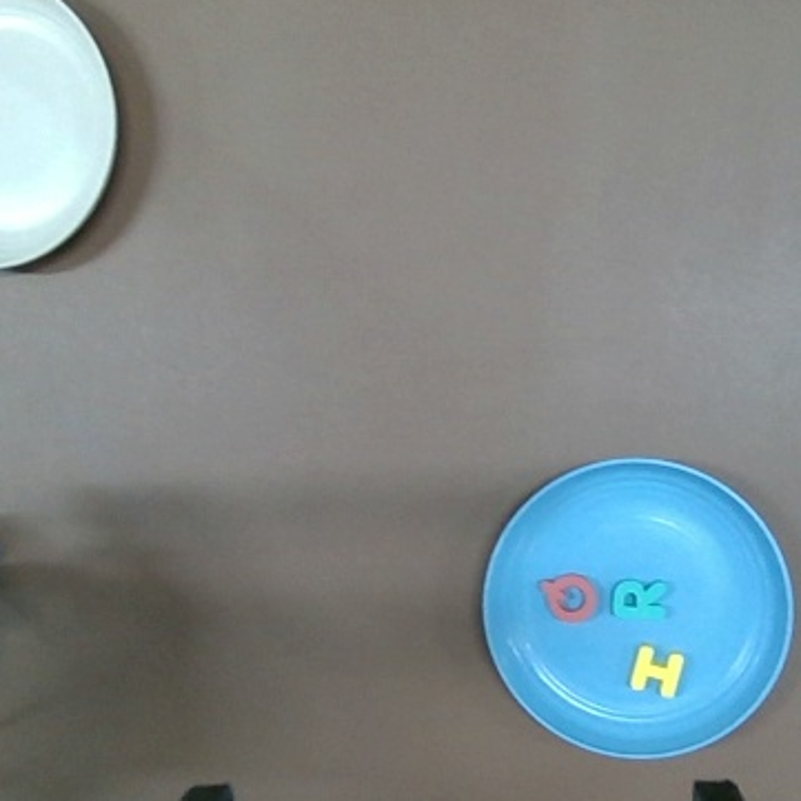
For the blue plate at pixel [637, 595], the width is 19.8 cm.
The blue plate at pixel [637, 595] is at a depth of 56.4 cm.
